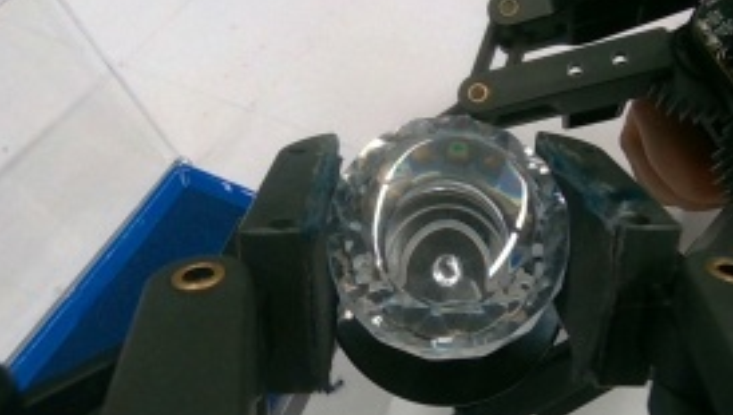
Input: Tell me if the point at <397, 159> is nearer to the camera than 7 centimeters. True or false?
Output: false
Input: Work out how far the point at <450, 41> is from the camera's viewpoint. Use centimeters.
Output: 32.1 centimeters
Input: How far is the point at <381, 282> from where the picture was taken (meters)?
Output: 0.090 meters
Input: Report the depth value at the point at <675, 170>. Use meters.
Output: 0.153 meters
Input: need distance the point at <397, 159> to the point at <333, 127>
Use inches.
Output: 7.4 inches
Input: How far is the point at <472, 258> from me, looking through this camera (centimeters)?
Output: 9.2 centimeters
